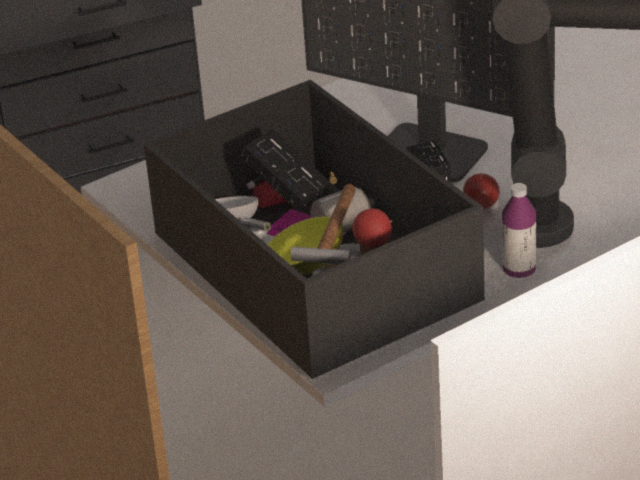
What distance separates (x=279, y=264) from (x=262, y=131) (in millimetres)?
573

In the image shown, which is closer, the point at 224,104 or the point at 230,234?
the point at 230,234

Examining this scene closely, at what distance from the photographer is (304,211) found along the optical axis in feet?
13.861

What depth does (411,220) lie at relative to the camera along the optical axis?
405.6cm

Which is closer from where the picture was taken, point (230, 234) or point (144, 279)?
point (230, 234)

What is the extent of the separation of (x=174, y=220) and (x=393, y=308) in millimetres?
536

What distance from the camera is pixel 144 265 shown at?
5.616 metres

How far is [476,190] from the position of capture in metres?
4.152

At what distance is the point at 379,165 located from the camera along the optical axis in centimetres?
408.7

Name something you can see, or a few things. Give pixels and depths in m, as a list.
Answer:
- monitor (418, 61): 4.252 m

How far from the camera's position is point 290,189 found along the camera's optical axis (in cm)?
406.7

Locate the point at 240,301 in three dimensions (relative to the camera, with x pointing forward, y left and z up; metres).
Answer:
(3.938, 0.154, -0.119)

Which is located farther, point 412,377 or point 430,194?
point 412,377

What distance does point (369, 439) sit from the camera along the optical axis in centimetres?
495.9

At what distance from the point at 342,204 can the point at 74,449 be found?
705 mm

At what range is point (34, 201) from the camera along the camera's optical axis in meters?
3.556

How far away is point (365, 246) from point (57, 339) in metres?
0.611

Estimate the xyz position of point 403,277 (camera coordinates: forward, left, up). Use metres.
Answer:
(3.785, -0.156, -0.070)
